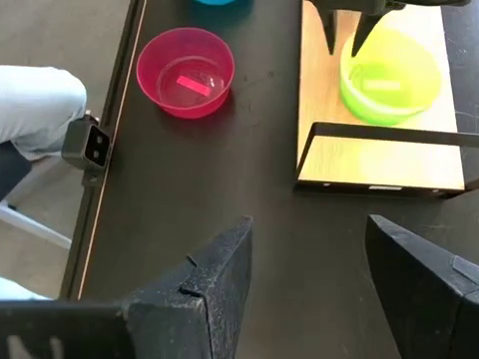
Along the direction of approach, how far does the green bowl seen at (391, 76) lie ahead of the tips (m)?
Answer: The green bowl seen at (391, 76) is 0.329 meters ahead.
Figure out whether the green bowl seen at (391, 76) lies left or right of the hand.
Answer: For the green bowl seen at (391, 76), it's right.
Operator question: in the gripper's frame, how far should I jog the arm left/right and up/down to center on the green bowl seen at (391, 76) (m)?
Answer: To center the green bowl seen at (391, 76) on the tool axis, the gripper moves 0.119 meters to the right and 0.035 meters up.
